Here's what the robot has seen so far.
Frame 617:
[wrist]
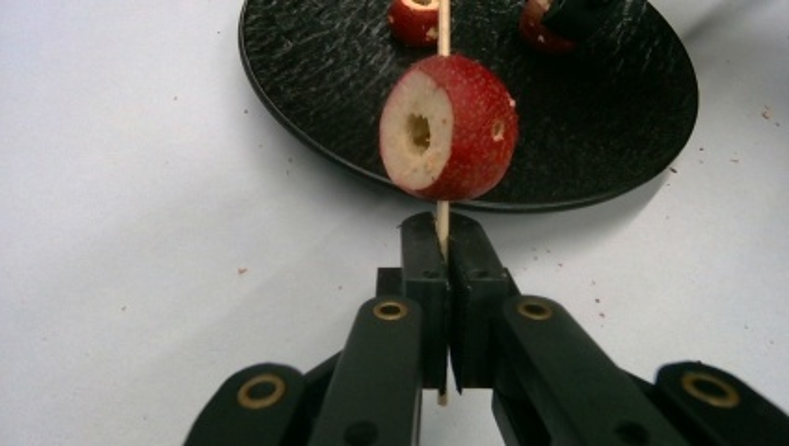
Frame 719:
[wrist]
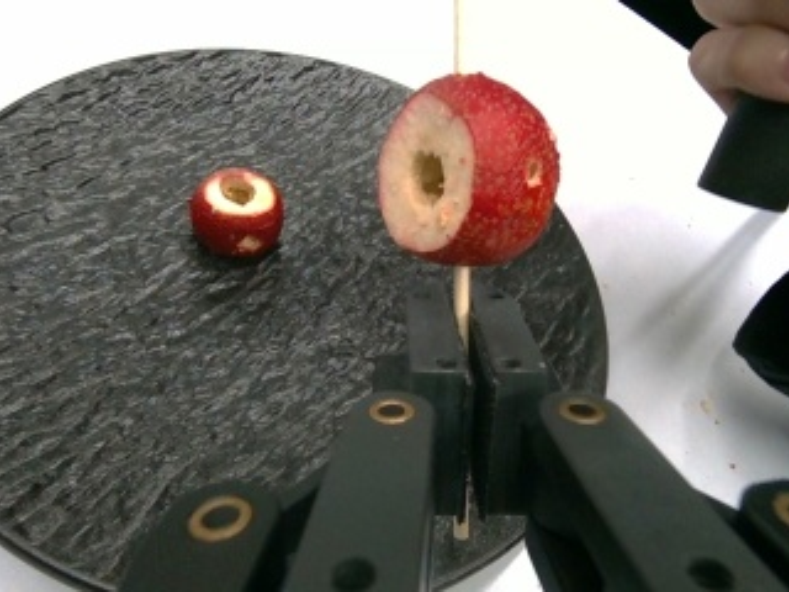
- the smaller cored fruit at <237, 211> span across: 2.7 centimetres
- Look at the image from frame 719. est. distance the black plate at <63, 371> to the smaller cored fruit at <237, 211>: 6.4 centimetres
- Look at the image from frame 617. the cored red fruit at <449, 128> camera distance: 7.4 centimetres
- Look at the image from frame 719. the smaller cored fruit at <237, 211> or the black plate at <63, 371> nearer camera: the black plate
